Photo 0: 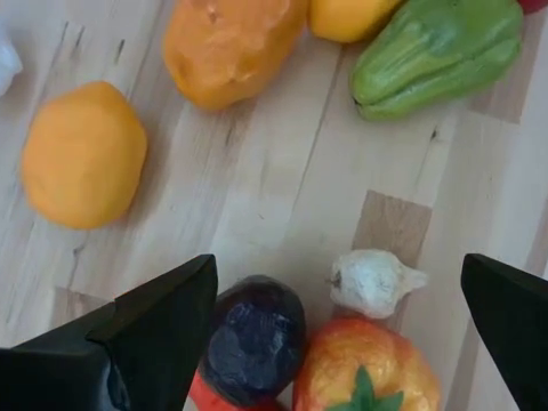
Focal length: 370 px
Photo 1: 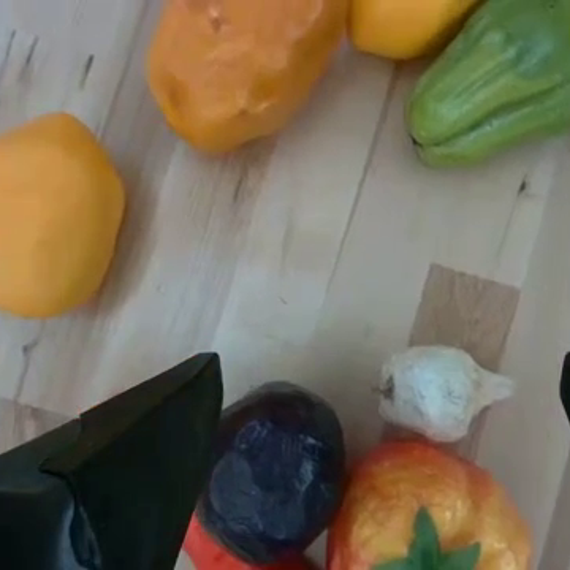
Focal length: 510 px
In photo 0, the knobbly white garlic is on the right.
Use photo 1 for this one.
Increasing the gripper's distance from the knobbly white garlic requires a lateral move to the left.
